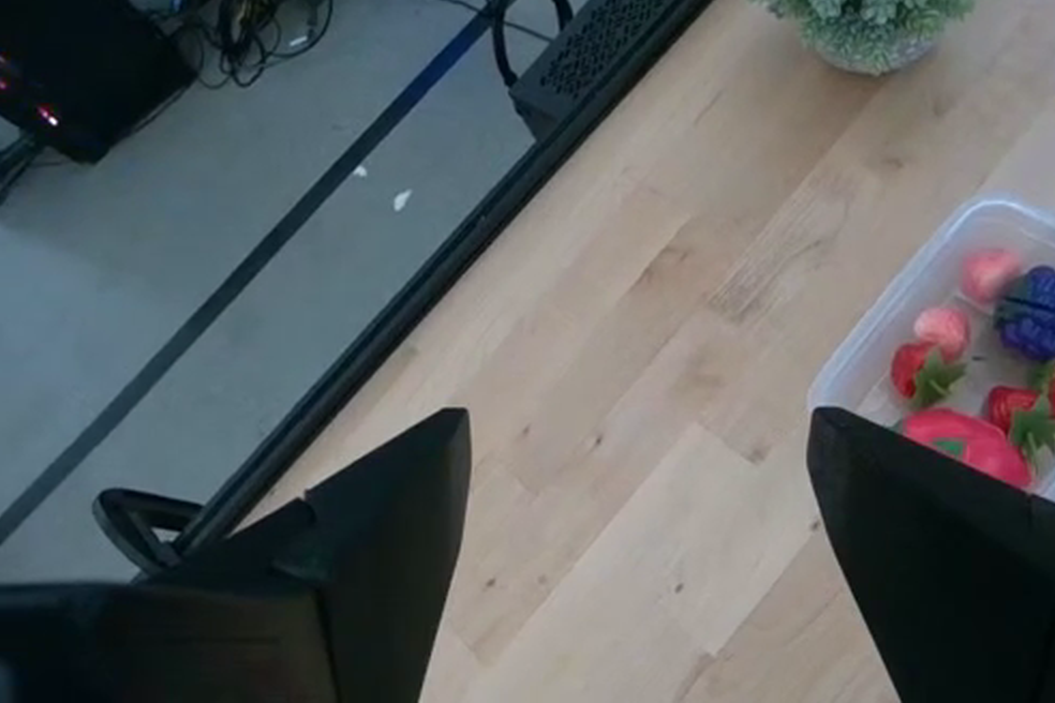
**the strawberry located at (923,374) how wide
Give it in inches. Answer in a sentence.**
The strawberry located at (923,374) measures 1.3 inches across.

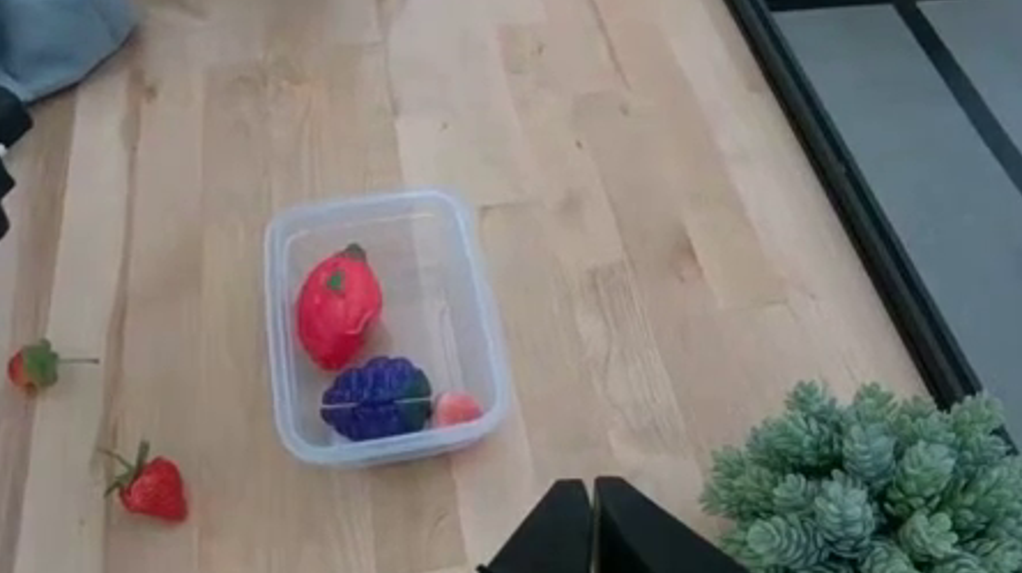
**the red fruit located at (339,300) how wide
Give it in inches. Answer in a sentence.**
The red fruit located at (339,300) measures 2.1 inches across.

